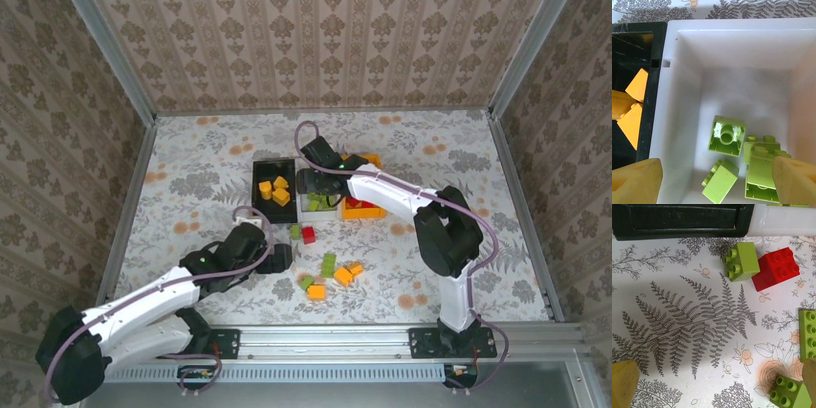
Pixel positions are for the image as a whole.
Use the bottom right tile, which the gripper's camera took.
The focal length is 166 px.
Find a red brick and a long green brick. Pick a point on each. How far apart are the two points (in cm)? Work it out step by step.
Red brick: pixel (776, 268), depth ≈ 16.1 cm
Long green brick: pixel (812, 335), depth ≈ 19.9 cm
Difference in the image plane ≈ 9.2 cm
Depth difference = 19.9 - 16.1 = 3.8 cm
Total distance = √(difference in the image plane² + depth difference²) = √(9.2² + 3.8²) = 10.0 cm
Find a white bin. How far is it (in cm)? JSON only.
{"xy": [792, 225], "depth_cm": 17.7}
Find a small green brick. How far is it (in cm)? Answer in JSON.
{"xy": [790, 393], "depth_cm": 16.2}
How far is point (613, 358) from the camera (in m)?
0.142
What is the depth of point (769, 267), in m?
0.162
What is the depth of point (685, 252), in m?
0.175
